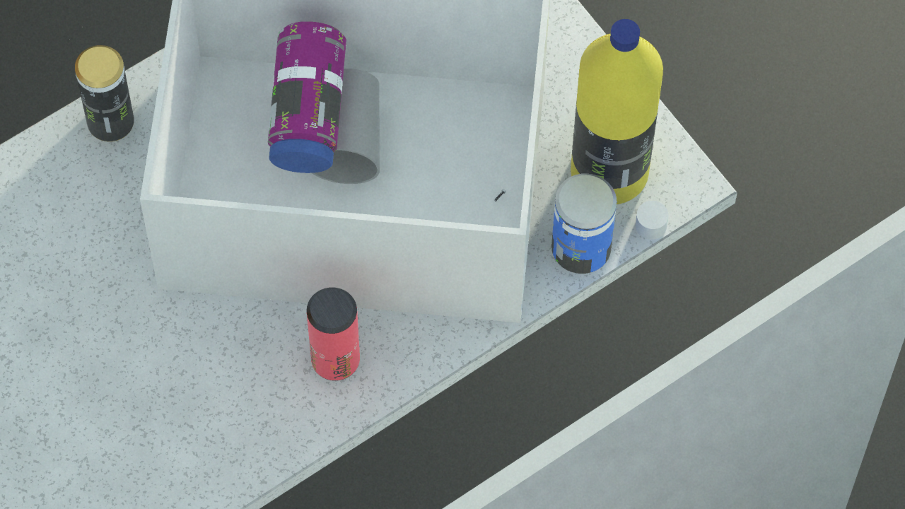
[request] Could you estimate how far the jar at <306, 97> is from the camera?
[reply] 10.5 ft
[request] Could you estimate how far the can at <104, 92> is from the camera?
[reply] 10.7 ft
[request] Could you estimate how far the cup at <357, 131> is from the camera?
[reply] 10.8 ft
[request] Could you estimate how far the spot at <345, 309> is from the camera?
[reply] 10.3 ft
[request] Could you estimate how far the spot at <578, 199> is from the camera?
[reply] 10.5 ft
